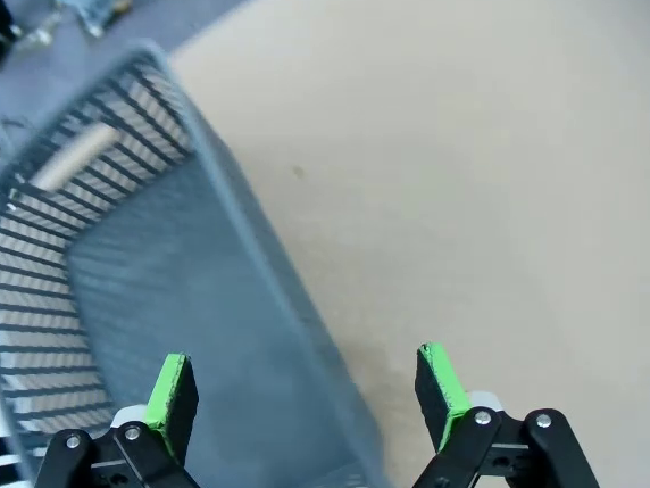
is the camera less than 200 millimetres away from the spot at (174, 317)
Return a boolean.
False
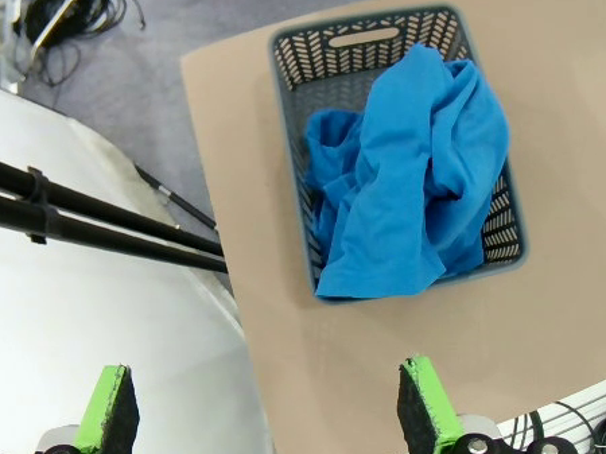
is the camera less than 3000 millimetres away from the spot at (171, 111)
Return a boolean.
True
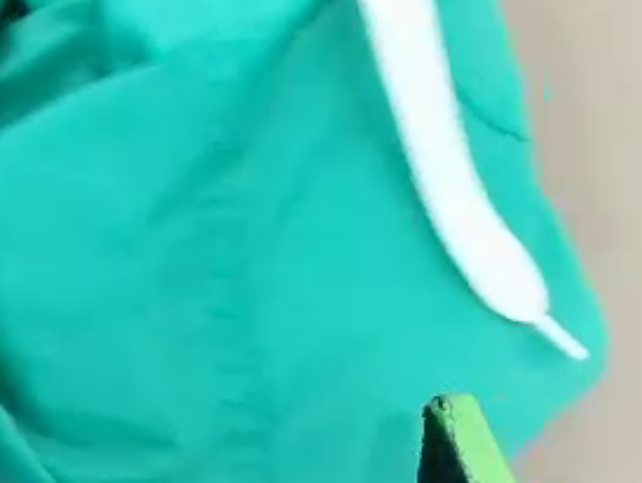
is the camera less than 100 millimetres away from the spot at (31, 357)
Return a boolean.
False
